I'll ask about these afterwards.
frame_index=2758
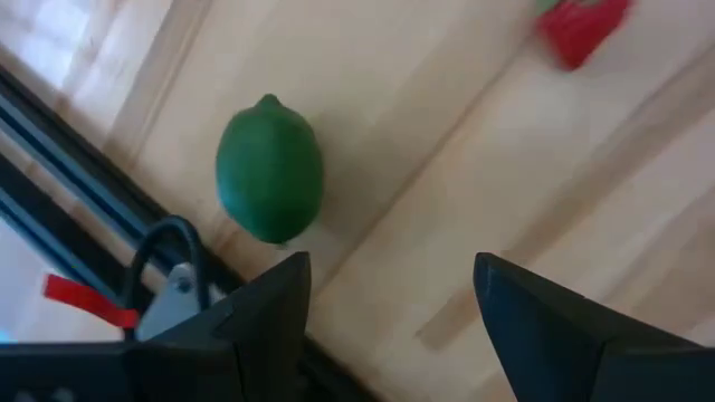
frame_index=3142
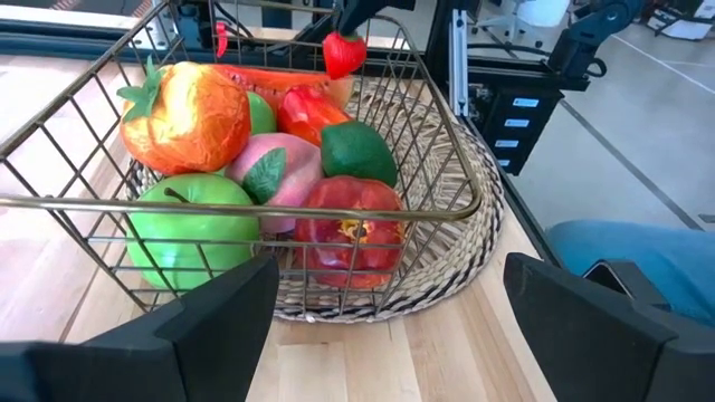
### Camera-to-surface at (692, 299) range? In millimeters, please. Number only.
510

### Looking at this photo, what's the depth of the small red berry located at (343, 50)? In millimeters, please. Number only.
317

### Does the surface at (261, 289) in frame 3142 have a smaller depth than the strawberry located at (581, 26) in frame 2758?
yes

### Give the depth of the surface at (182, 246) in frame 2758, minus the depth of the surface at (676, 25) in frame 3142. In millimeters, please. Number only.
-3527

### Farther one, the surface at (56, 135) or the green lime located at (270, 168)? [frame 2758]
surface at (56, 135)

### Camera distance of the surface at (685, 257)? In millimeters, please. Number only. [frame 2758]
158

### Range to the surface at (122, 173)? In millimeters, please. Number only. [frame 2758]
228

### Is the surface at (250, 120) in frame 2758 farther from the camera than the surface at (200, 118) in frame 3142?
no

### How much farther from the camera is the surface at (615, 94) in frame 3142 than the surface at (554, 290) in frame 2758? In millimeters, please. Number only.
2612

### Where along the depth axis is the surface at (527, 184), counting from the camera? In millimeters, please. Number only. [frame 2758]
170

